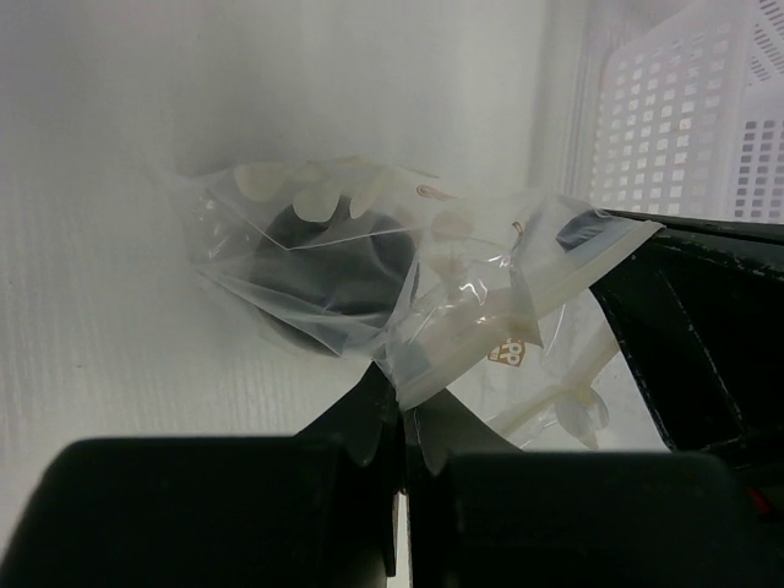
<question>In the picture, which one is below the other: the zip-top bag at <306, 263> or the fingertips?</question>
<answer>The fingertips appear below the zip-top bag at <306, 263> in the picture.</answer>
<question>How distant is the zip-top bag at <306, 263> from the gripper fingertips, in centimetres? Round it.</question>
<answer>The gap is 9 cm.</answer>
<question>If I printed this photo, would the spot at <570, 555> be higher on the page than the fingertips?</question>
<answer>No.</answer>
